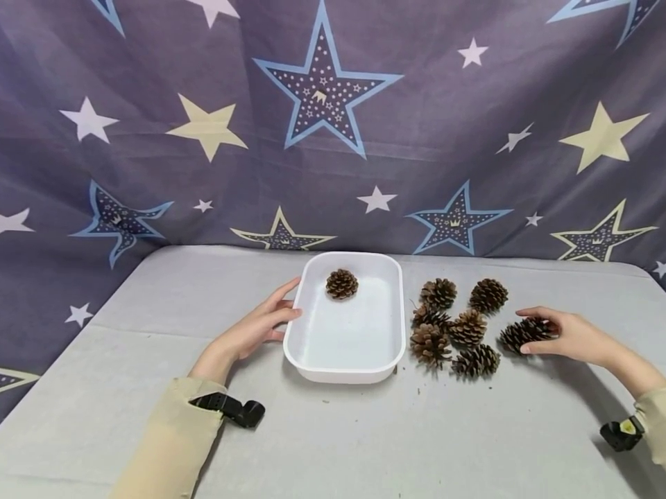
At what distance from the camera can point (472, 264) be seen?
651 mm

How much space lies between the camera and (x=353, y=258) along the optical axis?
1.993ft

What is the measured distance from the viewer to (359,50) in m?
0.41

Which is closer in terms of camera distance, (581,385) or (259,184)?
(581,385)

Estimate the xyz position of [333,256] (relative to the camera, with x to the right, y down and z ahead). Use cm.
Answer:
(0.3, 1.4, 60.3)

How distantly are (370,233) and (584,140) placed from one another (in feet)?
1.27

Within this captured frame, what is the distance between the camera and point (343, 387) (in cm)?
46.3

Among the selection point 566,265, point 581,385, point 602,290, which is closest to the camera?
point 581,385

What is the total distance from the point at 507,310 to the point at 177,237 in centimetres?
65.5

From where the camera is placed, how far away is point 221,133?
1.793ft

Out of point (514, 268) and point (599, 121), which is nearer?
point (599, 121)

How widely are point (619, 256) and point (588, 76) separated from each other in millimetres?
421

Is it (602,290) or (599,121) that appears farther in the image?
(602,290)

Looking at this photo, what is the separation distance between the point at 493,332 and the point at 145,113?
2.095ft

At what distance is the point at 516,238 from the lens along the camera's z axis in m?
0.61

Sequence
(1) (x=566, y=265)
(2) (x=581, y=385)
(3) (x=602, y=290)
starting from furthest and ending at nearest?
(1) (x=566, y=265) > (3) (x=602, y=290) > (2) (x=581, y=385)

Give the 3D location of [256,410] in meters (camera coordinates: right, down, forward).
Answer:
(-0.092, 0.220, 0.426)

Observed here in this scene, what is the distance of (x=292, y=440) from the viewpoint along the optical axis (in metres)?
0.41

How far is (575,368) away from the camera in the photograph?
1.486 ft

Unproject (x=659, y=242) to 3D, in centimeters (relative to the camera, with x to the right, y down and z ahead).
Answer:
(63.6, -1.5, 57.5)

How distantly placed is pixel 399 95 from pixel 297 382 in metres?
0.45

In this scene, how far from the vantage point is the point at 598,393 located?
1.384ft

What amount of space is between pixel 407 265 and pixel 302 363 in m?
0.30
